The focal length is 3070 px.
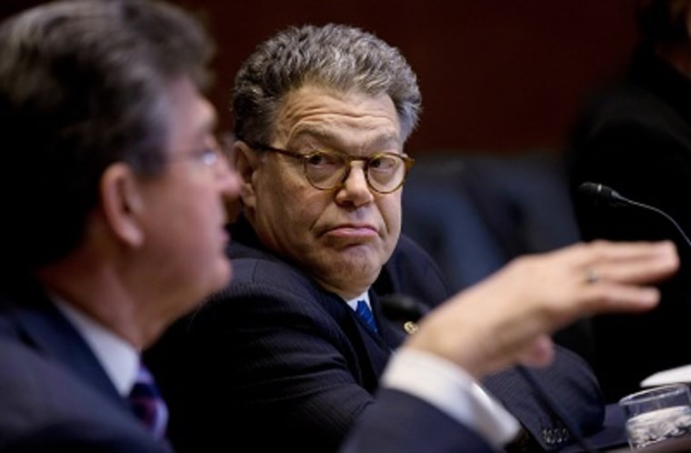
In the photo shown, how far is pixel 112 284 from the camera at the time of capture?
3355mm

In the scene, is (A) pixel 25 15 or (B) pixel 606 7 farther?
(B) pixel 606 7

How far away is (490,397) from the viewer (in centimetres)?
502

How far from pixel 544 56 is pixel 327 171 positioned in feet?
15.4

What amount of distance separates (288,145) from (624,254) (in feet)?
6.27

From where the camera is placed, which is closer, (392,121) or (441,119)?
(392,121)

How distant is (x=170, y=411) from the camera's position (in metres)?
4.95

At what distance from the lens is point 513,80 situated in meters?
9.76

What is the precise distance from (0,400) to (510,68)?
6807 millimetres

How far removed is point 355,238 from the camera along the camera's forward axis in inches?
202

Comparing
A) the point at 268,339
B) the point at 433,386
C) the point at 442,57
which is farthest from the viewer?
the point at 442,57

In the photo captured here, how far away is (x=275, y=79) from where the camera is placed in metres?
5.25

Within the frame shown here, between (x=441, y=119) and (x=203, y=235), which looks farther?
(x=441, y=119)

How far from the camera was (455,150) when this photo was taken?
9.15m

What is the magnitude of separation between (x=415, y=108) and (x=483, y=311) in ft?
7.19

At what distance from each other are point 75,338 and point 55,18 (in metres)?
0.35

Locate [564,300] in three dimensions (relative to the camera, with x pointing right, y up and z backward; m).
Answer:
(0.24, -0.08, -3.31)

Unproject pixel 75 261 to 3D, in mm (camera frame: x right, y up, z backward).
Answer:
(-294, -38, -3334)

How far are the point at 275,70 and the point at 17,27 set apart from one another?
6.29 ft

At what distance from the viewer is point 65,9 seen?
3.39 m

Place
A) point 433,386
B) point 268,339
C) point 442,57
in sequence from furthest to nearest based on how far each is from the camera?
point 442,57 > point 268,339 > point 433,386

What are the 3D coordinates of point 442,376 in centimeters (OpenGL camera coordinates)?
(10, -16, -327)

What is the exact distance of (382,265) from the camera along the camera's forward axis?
5371mm
